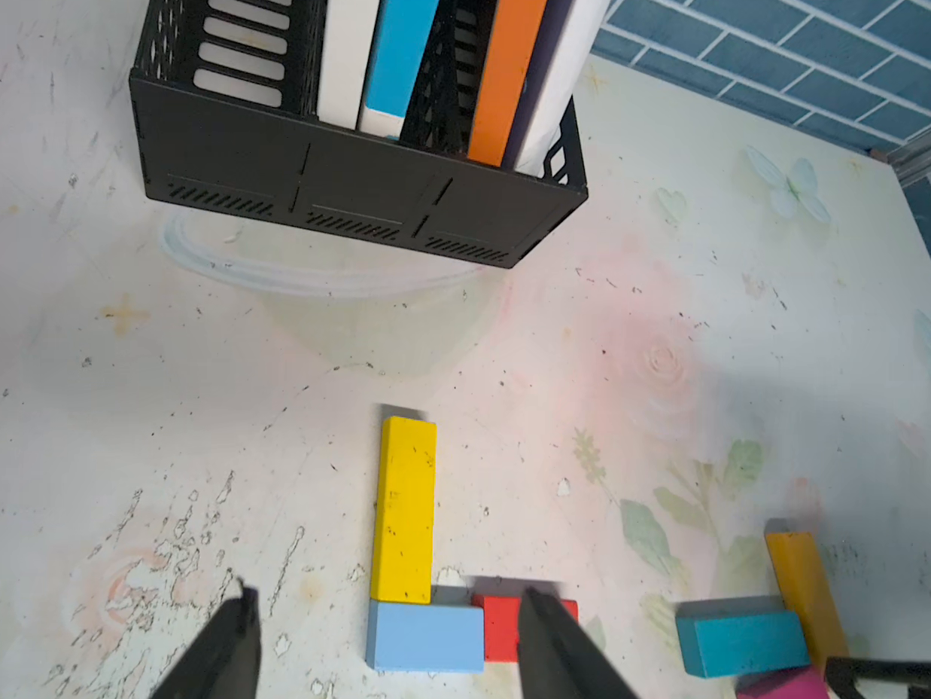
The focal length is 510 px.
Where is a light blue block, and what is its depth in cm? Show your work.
Location: (424, 637)
Edge pixels: (367, 635), (483, 642)
Size in pixels = sqrt((483 - 367)^2 + (642 - 635)^2) = 116 px
Actual size: about 6.2 cm
Distance from the camera = focal length * actual size / size in pixels = 510 * 6.2 / 116 = 27.3 cm
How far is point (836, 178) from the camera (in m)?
0.58
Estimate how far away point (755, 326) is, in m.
0.44
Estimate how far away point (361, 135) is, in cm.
26.1
